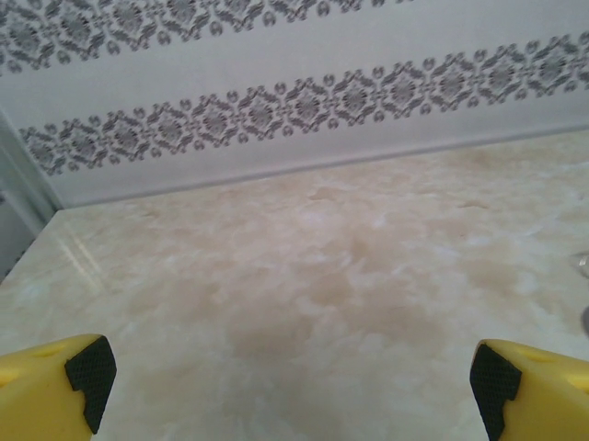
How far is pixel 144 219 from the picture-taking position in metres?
0.44

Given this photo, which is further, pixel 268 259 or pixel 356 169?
pixel 356 169

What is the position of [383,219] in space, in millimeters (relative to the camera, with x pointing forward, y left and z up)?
(372, -98, 5)

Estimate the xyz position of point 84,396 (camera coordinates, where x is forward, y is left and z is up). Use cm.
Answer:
(8.3, 4.7, -4.0)

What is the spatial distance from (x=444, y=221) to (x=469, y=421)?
189mm

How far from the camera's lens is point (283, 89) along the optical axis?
442mm

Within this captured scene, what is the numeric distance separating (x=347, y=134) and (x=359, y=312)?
270mm

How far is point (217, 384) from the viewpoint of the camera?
25.9 centimetres

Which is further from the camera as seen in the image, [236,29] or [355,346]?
[236,29]

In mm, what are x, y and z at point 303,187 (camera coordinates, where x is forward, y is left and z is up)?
(439, -18, 43)

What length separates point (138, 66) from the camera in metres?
0.42

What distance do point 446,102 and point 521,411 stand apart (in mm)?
454

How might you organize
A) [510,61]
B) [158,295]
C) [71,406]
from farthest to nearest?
[510,61] → [158,295] → [71,406]

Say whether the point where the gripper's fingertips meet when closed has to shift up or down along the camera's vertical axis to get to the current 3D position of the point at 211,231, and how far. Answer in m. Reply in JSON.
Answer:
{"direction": "up", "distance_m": 0.025}

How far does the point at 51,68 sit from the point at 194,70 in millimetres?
167

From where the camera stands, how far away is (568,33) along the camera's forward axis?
1.352 feet

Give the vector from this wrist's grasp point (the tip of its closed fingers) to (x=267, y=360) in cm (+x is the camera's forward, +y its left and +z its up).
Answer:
(17.4, 1.6, -6.8)

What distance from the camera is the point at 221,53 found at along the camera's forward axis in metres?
0.41

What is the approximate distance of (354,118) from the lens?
0.47 metres

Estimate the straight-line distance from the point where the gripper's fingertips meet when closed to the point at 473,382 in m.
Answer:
0.05

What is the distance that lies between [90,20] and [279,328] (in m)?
0.38

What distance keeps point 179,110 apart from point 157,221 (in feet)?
0.47

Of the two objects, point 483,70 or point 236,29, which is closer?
point 236,29

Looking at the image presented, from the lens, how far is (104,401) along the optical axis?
0.09m

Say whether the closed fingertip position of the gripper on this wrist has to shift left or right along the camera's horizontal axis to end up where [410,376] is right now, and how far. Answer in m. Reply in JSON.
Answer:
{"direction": "right", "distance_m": 0.082}

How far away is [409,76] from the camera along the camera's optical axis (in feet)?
1.43

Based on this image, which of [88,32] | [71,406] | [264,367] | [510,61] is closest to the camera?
[71,406]
